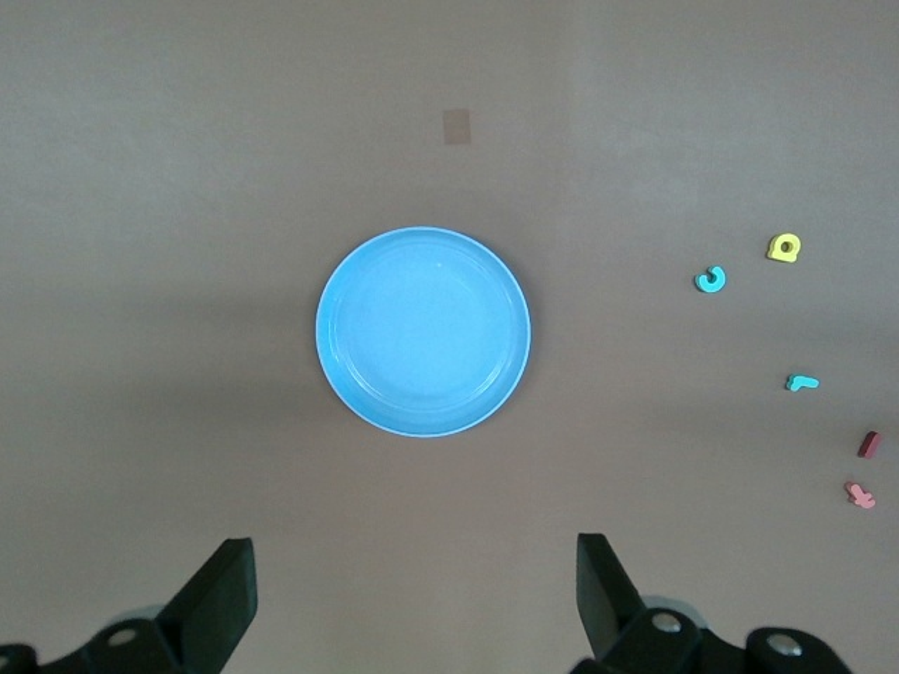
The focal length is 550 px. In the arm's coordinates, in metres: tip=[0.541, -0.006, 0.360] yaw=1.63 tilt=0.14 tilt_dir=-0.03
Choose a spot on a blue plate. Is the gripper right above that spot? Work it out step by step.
Blue plate: at (423, 322)
Spot straight below the gripper: (447, 321)
Error right in the picture ≈ -0.023 m
Error up in the picture ≈ -0.001 m
Picture right, in the arm's axes = (cos(yaw), sin(yaw)) = (cos(1.63), sin(1.63)) = (-0.059, 0.998)
Picture up, in the arm's axes = (-sin(yaw), cos(yaw)) = (-0.998, -0.059)
Move = error right × picture right + error up × picture up = -0.023 × (-0.059, 0.998) + (-0.001) × (-0.998, -0.059) = (0.002, -0.023) m
Target = tip + move = (0.541, -0.006) + (0.002, -0.023) = (0.543, -0.029) m
Distance to move = √(0.002² + (-0.023)²) = 0.023 m
Lined up (within 0.02 m)? 0.023 ≥ 0.02, so no
